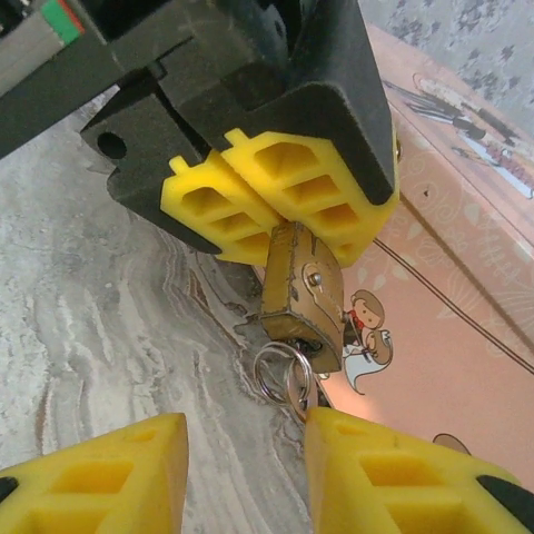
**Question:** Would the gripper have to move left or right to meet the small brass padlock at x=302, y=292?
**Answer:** Right, judging by the image.

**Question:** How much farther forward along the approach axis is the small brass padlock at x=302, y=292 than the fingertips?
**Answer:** Approx. 14 mm.

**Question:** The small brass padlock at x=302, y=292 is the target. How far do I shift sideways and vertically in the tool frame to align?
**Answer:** Shift 12 mm right and 27 mm up.

